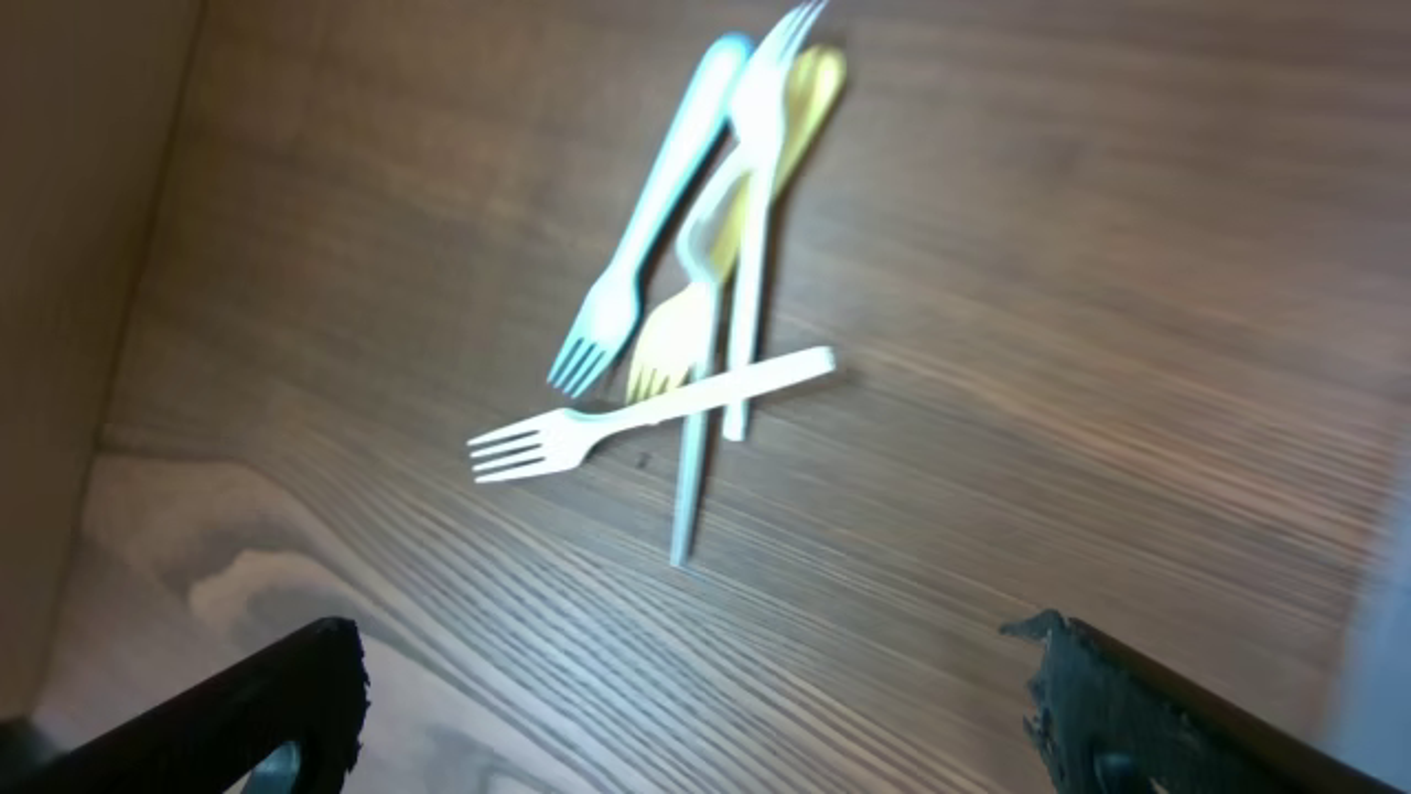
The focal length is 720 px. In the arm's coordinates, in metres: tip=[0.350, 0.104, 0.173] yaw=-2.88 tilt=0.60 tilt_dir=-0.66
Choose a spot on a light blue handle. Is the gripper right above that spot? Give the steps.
Light blue handle: at (697, 122)
Where the gripper would land: (893, 496)
Error right in the image ~ -0.076 m
Error up in the image ~ 0.148 m
Image right, in the arm's axes = (cos(yaw), sin(yaw)) = (cos(-2.88), sin(-2.88)) = (-0.966, -0.259)
Image up, in the arm's axes = (-sin(yaw), cos(yaw)) = (0.259, -0.966)
Move = error right * image right + error up * image up = -0.076 * (-0.966, -0.259) + 0.148 * (0.259, -0.966) = (0.112, -0.123) m
New position = tip + move = (0.350, 0.104) + (0.112, -0.123) = (0.462, -0.019) m
Distance to move = sqrt(0.112**2 + (-0.123)**2) = 0.166 m
Lined up (within 0.02 m)? 0.166 >= 0.02, so no
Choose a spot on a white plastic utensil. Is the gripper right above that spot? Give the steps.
White plastic utensil: at (536, 448)
Where the gripper would land: (893, 496)
Error right in the image ~ -0.156 m
Error up in the image ~ 0.013 m
Image right, in the arm's axes = (cos(yaw), sin(yaw)) = (cos(-2.88), sin(-2.88)) = (-0.966, -0.259)
Image up, in the arm's axes = (-sin(yaw), cos(yaw)) = (0.259, -0.966)
Move = error right * image right + error up * image up = -0.156 * (-0.966, -0.259) + 0.013 * (0.259, -0.966) = (0.154, 0.028) m
New position = tip + move = (0.350, 0.104) + (0.154, 0.028) = (0.504, 0.132) m
Distance to move = sqrt(0.154**2 + 0.028**2) = 0.157 m
Lined up (within 0.02 m)? 0.157 >= 0.02, so no
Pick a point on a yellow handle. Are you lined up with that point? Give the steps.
Yellow handle: at (821, 67)
Where the gripper would land: (893, 496)
Error right in the image ~ -0.026 m
Error up in the image ~ 0.162 m
Image right, in the arm's axes = (cos(yaw), sin(yaw)) = (cos(-2.88), sin(-2.88)) = (-0.966, -0.259)
Image up, in the arm's axes = (-sin(yaw), cos(yaw)) = (0.259, -0.966)
Move = error right * image right + error up * image up = -0.026 * (-0.966, -0.259) + 0.162 * (0.259, -0.966) = (0.067, -0.150) m
New position = tip + move = (0.350, 0.104) + (0.067, -0.150) = (0.417, -0.046) m
Distance to move = sqrt(0.067**2 + (-0.150)**2) = 0.164 m
Lined up (within 0.02 m)? 0.164 >= 0.02, so no
